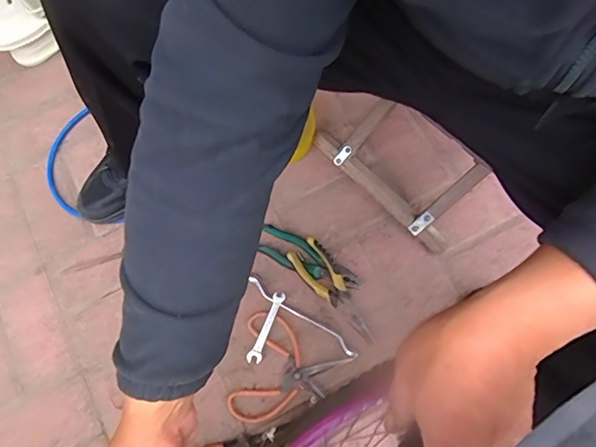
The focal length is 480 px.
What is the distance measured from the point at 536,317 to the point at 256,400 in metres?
0.519

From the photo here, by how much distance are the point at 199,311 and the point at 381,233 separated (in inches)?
19.82

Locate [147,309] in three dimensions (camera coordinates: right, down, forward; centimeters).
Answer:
(-11.6, 6.6, 36.0)

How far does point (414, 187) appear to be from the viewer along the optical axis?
850mm

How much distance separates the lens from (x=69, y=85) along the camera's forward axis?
0.877 meters

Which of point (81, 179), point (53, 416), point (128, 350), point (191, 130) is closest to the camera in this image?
point (191, 130)

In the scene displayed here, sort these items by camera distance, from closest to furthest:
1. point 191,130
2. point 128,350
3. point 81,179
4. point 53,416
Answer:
point 191,130
point 128,350
point 53,416
point 81,179

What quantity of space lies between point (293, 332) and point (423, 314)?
8.26 inches

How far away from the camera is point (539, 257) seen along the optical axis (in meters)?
0.334

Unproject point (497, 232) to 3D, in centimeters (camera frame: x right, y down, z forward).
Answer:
(32.8, 1.5, 81.6)

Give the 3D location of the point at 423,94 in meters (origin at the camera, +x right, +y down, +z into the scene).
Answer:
(0.122, -0.127, 0.482)

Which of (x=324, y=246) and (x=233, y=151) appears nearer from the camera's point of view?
(x=233, y=151)

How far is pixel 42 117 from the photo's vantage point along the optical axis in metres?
0.880

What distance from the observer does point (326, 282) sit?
783 mm

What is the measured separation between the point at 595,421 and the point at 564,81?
188mm

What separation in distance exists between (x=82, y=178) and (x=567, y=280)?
76.8 cm

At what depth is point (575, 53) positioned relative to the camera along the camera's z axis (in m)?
0.277

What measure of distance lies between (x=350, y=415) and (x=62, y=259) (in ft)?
1.773

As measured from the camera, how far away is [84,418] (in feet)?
2.383

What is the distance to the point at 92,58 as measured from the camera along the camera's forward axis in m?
0.473

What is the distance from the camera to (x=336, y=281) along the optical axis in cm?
77.5

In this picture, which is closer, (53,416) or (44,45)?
(53,416)

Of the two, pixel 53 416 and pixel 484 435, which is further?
pixel 53 416
